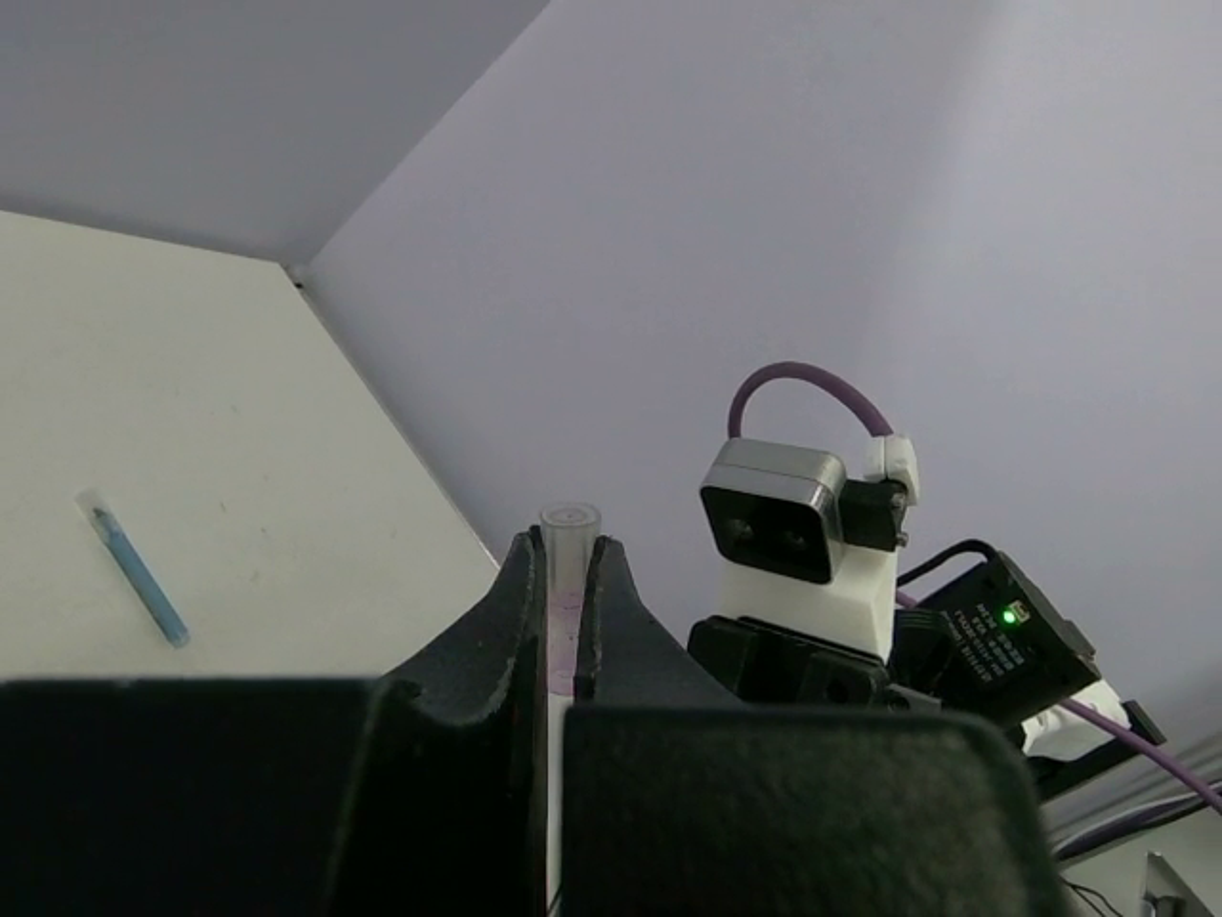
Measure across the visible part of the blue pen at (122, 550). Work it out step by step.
Physical span ≈ 12.4 cm
Edge pixels: (84, 491), (183, 645)
Span in the image = √((183 - 84)² + (645 - 491)²) = 183 px
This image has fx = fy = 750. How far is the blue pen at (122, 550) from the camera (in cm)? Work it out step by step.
Distance from the camera = focal length · physical span / span in the image = 750 · 12.4 / 183 = 50.8 cm
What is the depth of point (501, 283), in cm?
86.5
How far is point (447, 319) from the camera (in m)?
0.89
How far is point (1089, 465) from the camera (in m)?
0.71
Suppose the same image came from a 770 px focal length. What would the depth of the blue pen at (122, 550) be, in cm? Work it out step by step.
Distance from the camera = focal length · physical span / span in the image = 770 · 12.4 / 183 = 52.2 cm
